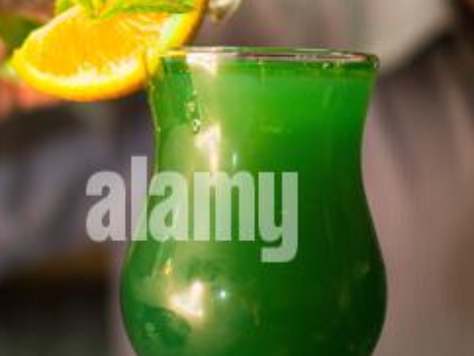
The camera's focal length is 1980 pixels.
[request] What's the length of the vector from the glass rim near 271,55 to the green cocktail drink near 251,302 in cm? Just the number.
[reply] 8.0
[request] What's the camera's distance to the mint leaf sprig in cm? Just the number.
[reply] 63.4
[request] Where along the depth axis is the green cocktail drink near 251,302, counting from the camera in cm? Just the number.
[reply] 64.0
